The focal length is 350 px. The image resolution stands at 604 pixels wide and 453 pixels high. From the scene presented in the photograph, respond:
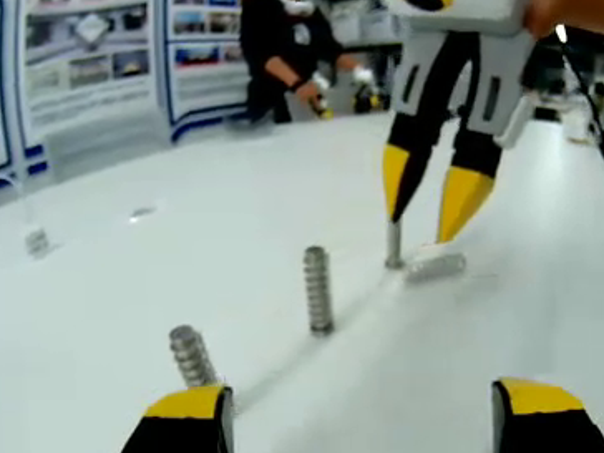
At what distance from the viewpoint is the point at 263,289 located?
0.890ft

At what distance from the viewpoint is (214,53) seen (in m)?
2.224

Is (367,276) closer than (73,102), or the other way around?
(367,276)

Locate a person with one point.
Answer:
(286, 22)

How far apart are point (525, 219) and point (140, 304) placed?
394 millimetres

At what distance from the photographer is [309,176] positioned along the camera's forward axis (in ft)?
1.884

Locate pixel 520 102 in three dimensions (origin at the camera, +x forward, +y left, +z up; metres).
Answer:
(0.149, -0.111, 0.065)

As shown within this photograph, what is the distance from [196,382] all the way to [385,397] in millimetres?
93

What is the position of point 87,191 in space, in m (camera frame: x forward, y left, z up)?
(0.677, 0.482, 0.074)

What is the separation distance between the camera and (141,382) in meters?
0.183

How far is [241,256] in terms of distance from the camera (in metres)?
0.328

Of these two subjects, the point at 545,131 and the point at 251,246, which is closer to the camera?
the point at 251,246

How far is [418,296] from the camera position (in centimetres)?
24.0

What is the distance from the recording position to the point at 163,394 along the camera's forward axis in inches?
6.88

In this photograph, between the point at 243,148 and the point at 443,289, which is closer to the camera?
the point at 443,289

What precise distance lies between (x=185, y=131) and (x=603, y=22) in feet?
7.786

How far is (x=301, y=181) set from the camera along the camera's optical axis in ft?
1.814

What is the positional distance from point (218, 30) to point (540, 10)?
8.240ft

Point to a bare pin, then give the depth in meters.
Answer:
[395, 248], 0.274 meters
